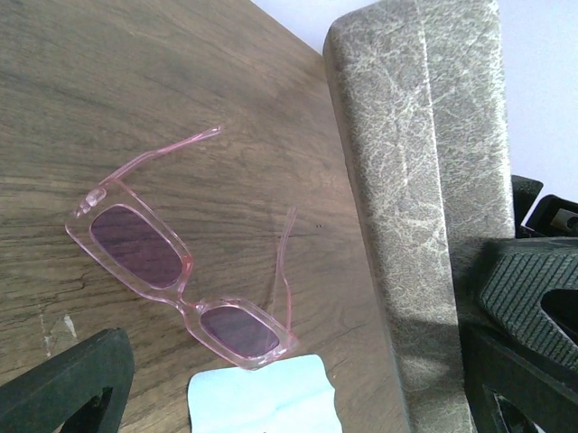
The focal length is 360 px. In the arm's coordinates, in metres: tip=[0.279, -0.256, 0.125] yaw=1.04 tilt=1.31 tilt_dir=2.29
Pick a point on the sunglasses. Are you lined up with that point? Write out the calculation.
Sunglasses: at (172, 280)
Spot straight below the gripper: (88, 416)
Offset right in the image ≈ 0.022 m
Offset up in the image ≈ 0.079 m
Image right, in the arm's axes = (cos(yaw), sin(yaw)) = (cos(1.04), sin(1.04)) = (0.506, 0.862)
Image up, in the arm's axes = (-sin(yaw), cos(yaw)) = (-0.862, 0.506)
Move = offset right × image right + offset up × image up = 0.022 × (0.506, 0.862) + 0.079 × (-0.862, 0.506) = (-0.057, 0.059) m
Goal = tip + move = (0.279, -0.256) + (-0.057, 0.059) = (0.222, -0.197) m
Length of the move = √((-0.057)² + 0.059²) = 0.082 m
Lined up (within 0.02 m)? 0.082 ≥ 0.02, so no
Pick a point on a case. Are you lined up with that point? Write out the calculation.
Case: at (424, 180)
Spot straight below the gripper: (88, 416)
Offset right in the image ≈ -0.014 m (as if seen from straight overhead; perspective puts the point's pixel right of the landing spot)
Offset up in the image ≈ 0.020 m
Image right, in the arm's axes = (cos(yaw), sin(yaw)) = (cos(1.04), sin(1.04)) = (0.506, 0.862)
Image up, in the arm's axes = (-sin(yaw), cos(yaw)) = (-0.862, 0.506)
Move = offset right × image right + offset up × image up = -0.014 × (0.506, 0.862) + 0.020 × (-0.862, 0.506) = (-0.024, -0.002) m
Goal = tip + move = (0.279, -0.256) + (-0.024, -0.002) = (0.255, -0.258) m
Length of the move = √((-0.024)² + (-0.002)²) = 0.024 m
Lined up (within 0.02 m)? 0.024 ≥ 0.02, so no
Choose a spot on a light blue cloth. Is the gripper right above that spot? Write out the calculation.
Light blue cloth: at (262, 401)
Spot straight below the gripper: (88, 416)
Offset right in the image ≈ 0.105 m
Offset up in the image ≈ 0.026 m
Image right, in the arm's axes = (cos(yaw), sin(yaw)) = (cos(1.04), sin(1.04)) = (0.506, 0.862)
Image up, in the arm's axes = (-sin(yaw), cos(yaw)) = (-0.862, 0.506)
Move = offset right × image right + offset up × image up = 0.105 × (0.506, 0.862) + 0.026 × (-0.862, 0.506) = (0.031, 0.104) m
Goal = tip + move = (0.279, -0.256) + (0.031, 0.104) = (0.310, -0.152) m
Length of the move = √(0.031² + 0.104²) = 0.109 m
Lined up (within 0.02 m)? 0.109 ≥ 0.02, so no
